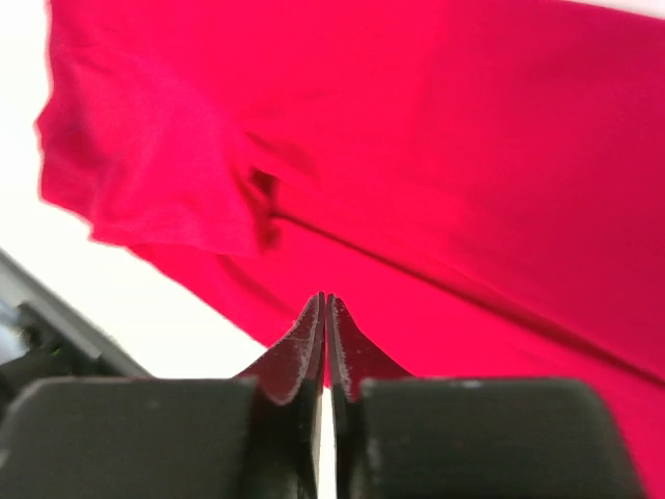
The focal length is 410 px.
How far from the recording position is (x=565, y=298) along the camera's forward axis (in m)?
0.176

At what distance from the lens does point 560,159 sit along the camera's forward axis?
163 mm

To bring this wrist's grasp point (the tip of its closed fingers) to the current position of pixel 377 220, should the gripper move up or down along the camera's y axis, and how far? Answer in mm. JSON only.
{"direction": "up", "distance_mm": 36}

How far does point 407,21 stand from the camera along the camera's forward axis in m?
0.180

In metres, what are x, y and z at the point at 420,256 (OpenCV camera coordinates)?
(0.045, 0.003, 0.206)

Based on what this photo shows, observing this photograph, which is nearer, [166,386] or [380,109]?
[166,386]

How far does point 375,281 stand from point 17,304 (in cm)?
50.0

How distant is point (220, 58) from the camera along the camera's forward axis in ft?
0.775

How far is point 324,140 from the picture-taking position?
0.215 meters

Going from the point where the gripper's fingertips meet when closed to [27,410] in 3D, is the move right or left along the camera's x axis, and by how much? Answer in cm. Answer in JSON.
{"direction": "left", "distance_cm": 2.3}

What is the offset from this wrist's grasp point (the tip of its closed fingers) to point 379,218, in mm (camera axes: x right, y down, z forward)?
(28, -37, 63)

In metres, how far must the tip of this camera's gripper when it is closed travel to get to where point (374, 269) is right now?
0.077

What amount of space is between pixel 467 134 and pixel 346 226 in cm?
7.8

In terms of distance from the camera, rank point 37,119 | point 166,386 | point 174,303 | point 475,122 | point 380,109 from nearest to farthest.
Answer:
point 166,386, point 475,122, point 380,109, point 174,303, point 37,119

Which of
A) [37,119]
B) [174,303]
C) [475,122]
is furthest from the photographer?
[37,119]

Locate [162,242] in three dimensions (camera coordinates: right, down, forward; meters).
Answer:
(-0.126, -0.006, 0.303)

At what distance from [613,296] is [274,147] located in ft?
0.588

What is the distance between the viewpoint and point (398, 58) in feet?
0.612

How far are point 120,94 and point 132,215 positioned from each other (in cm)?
8.9

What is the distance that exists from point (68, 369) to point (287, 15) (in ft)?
1.402

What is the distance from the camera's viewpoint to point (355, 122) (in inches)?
8.05

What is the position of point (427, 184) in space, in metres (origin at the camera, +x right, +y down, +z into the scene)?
(0.046, -0.031, 0.194)

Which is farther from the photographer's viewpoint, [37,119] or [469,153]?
[37,119]

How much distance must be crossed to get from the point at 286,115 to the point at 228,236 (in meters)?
0.085

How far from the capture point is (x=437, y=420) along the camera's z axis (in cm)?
3.2

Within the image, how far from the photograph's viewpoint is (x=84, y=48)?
1.003 feet
